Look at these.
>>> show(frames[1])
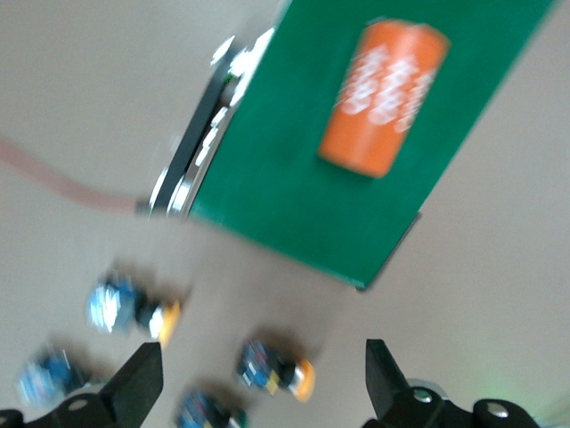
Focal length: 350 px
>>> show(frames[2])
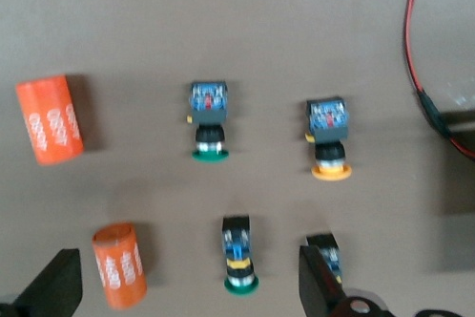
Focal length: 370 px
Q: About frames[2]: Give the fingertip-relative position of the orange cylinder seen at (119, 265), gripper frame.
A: Left 9.1 centimeters, then down 11.4 centimeters, then forward 21.3 centimeters.
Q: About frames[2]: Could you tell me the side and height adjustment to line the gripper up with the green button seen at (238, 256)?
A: Right 3.4 centimeters, then down 10.2 centimeters.
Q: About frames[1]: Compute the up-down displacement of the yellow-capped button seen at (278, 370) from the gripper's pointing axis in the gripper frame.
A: Down 11.1 centimeters.
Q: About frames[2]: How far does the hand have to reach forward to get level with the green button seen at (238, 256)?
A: Around 21.1 centimeters.
